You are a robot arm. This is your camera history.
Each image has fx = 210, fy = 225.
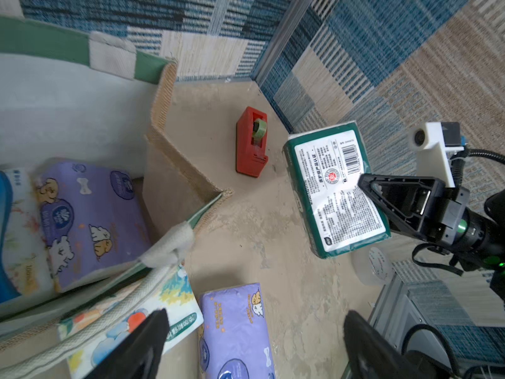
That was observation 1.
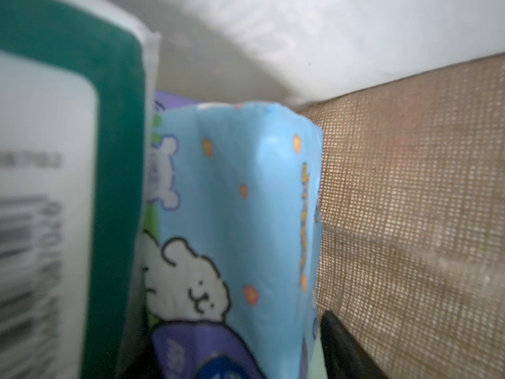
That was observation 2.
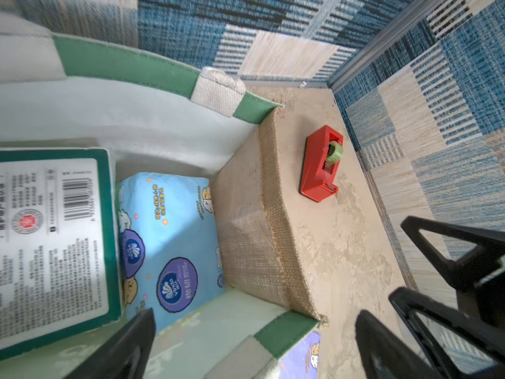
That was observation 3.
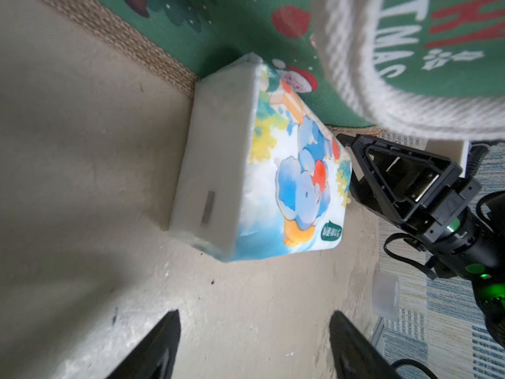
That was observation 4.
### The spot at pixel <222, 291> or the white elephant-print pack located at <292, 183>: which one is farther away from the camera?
The more distant is the spot at pixel <222, 291>.

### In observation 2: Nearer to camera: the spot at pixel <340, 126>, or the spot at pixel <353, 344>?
The spot at pixel <353, 344> is nearer the lens.

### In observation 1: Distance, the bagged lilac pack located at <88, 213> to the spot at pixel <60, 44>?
Just about 16.0 cm.

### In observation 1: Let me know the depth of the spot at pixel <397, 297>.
Roughly 57.7 cm from the viewpoint.

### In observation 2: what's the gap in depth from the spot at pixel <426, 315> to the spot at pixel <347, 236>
About 3.0 cm further away.

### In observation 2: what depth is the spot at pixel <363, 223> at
Roughly 13.2 cm.

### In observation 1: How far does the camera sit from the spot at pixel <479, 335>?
About 53.7 cm from the camera.

